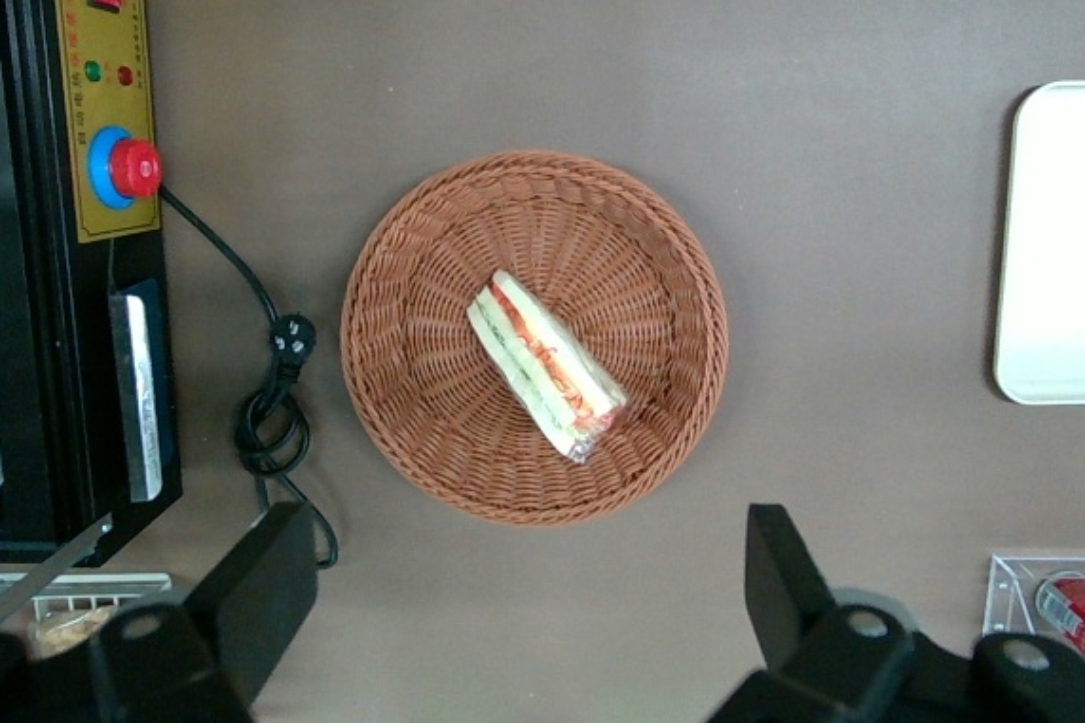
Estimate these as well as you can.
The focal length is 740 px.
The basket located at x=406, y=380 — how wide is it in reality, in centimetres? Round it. 29 centimetres
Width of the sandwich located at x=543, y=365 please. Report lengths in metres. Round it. 0.06 metres
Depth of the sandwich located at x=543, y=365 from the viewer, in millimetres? 521 millimetres
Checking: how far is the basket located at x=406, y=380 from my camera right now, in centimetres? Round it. 60 centimetres
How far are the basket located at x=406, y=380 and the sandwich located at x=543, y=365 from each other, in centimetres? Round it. 14 centimetres
